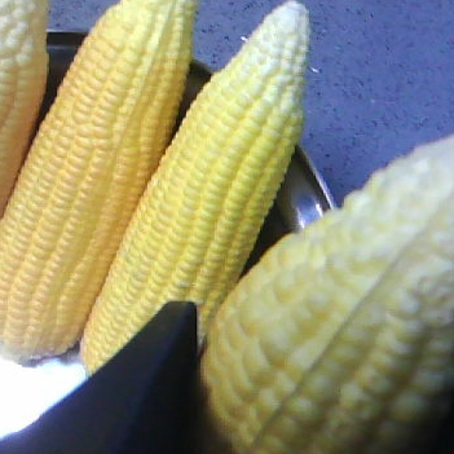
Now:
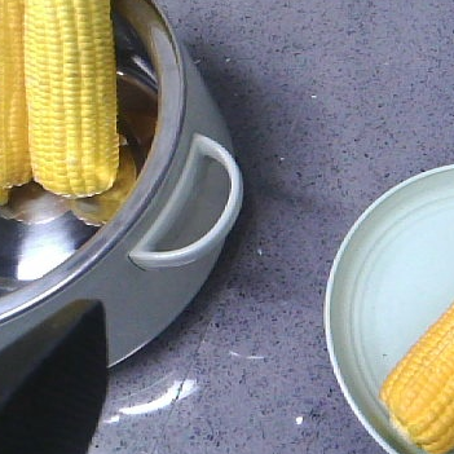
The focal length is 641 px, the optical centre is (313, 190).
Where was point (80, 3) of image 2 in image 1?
[235, 206]
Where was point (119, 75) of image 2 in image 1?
hidden
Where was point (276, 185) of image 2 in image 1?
hidden
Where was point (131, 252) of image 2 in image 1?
out of view
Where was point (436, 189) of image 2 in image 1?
out of view
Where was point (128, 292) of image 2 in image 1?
out of view
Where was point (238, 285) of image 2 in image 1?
out of view
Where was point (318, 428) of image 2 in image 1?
out of view
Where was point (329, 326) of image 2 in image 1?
out of view
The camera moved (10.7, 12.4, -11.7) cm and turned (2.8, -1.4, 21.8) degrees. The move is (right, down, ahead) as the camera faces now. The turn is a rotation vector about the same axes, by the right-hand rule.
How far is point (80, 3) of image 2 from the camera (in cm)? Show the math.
Same point in image 1: (235, 206)
Lens distortion: small
Without the rotation = (235, 206) rotated by (-2.8, 1.4, -21.8) degrees = (268, 262)
Shift in y = 262 − 3 = 259 px
Pixels from centre = 262 − 190 = 72 px
Depth = (focal length × move down − pixels from centre × move ahead) / shift = (641 × 12.4 − 72 × (-11.7)) / 259 = (7948.4 − (-842.4)) / 259 = 8790.8 / 259 = 33.9 cm
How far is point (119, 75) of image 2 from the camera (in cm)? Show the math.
Same point in image 1: hidden, so can't triangulate
Estimated depth ≈ 42.2 cm
